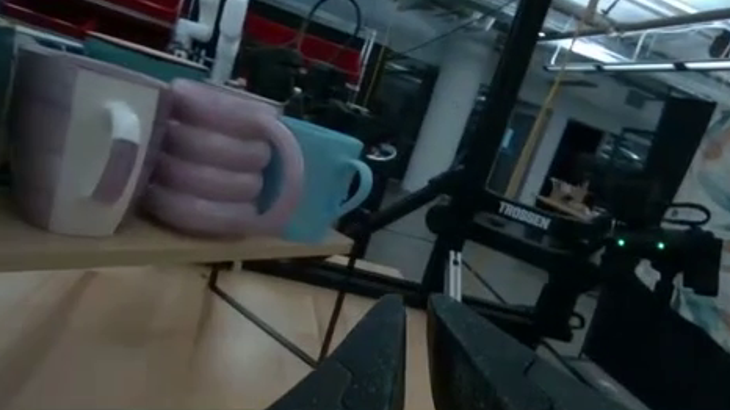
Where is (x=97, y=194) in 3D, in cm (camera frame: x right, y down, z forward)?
(-15.1, -0.5, 28.9)

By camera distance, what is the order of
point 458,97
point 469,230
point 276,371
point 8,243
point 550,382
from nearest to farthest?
point 550,382, point 8,243, point 276,371, point 469,230, point 458,97

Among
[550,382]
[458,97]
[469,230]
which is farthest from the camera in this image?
[458,97]

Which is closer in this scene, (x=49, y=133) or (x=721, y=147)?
(x=49, y=133)

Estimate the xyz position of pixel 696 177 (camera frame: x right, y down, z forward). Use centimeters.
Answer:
(164.8, -13.5, 248.0)

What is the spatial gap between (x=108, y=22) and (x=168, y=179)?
3844 millimetres

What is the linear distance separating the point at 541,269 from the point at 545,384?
88.7 cm

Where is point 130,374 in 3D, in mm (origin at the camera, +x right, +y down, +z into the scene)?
(-201, 146, 430)

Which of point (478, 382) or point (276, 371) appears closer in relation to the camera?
point (478, 382)

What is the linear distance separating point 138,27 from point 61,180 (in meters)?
3.815

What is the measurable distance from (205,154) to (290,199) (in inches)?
2.66

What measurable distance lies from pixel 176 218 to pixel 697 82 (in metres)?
6.209

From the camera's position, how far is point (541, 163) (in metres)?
5.527

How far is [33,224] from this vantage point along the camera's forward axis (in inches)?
12.39

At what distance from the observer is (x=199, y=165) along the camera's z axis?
360mm

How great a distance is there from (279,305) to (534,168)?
528.0 cm

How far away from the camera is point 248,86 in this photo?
2.283 ft

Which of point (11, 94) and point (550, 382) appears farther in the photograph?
point (11, 94)

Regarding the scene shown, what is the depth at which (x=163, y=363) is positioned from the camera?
1.505ft

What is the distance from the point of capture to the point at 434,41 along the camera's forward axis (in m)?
5.422

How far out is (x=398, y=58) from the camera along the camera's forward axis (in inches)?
213.09

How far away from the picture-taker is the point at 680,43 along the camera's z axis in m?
5.182

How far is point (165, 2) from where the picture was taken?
3.683 meters
